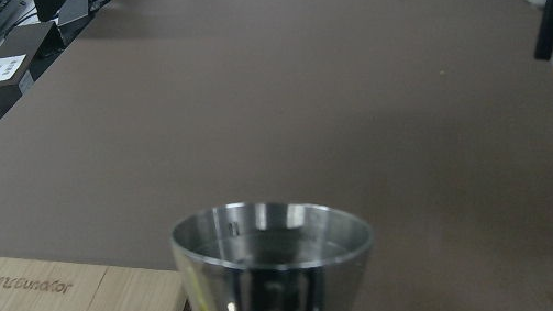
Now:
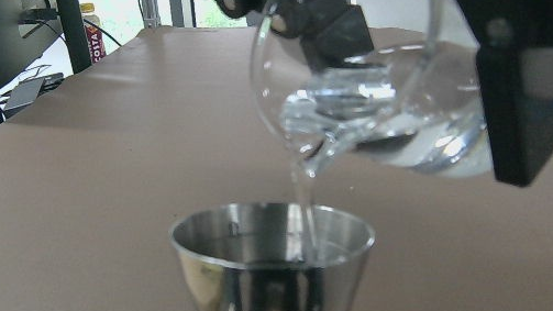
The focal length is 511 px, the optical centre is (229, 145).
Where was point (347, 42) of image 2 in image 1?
out of view
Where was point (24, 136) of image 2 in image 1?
[102, 50]
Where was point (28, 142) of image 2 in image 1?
[108, 55]
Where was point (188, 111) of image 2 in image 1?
[255, 11]
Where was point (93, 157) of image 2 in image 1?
[180, 65]
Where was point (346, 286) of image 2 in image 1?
on the gripper
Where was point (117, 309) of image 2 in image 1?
[259, 198]
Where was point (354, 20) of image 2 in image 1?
out of view
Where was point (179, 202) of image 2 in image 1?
[280, 100]
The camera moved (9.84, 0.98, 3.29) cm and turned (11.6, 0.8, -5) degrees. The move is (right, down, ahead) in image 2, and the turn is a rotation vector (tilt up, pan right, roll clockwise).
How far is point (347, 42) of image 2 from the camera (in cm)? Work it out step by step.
In image 1: out of view, so can't triangulate
Estimated depth ~ 12.2 cm
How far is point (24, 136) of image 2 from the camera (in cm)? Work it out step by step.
In image 1: (102, 50)
Lens distortion: small
Without the rotation = (102, 50) rotated by (-11.6, -0.8, 5) degrees = (101, 143)
Disparity in x = 101 - 24 = 77 px
Pixels from centre = 101 - 229 = -128 px
Depth = (focal length * move right - pixels from centre * move ahead) / disparity = (511 * 9.84 - (-128) * 3.29) / 77 = (5028.24 - (-421.12)) / 77 = 5449.36 / 77 = 70.8 cm
